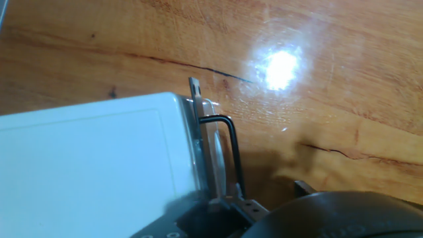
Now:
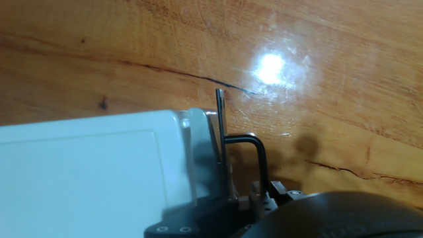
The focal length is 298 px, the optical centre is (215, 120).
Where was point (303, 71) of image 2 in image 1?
[295, 61]
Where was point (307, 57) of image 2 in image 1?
[298, 47]
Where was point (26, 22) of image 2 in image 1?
[41, 19]
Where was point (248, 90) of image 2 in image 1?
[245, 79]
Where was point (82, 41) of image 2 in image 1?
[92, 36]
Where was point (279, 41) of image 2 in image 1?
[273, 33]
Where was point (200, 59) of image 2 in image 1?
[200, 51]
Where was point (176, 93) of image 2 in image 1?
[178, 82]
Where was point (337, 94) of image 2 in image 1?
[327, 81]
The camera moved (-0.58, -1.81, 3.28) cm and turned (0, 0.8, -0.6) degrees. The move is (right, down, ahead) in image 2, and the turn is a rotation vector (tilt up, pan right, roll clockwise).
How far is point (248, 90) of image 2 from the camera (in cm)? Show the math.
In image 1: (245, 79)
Lens distortion: small
Corrected for the turn = (245, 79) rotated by (0, -0.8, 0.6) degrees = (241, 79)
Parallax in y = 79 - 90 = -11 px
Pixels from centre = 79 - 120 = -41 px
Depth = (focal length * move down - pixels from centre * move ahead) / parallax = (298 * (-1.81) - (-41) * 3.28) / (-11) = (-539.38 - (-134.48)) / (-11) = -404.9 / (-11) = 36.8 cm
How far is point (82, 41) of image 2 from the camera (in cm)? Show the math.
In image 1: (92, 36)
Lens distortion: small
Corrected for the turn = (92, 36) rotated by (0, -0.8, 0.6) degrees = (88, 34)
Parallax in y = 34 - 41 = -7 px, too small to triangulate
Estimated depth ≈ 39.0 cm
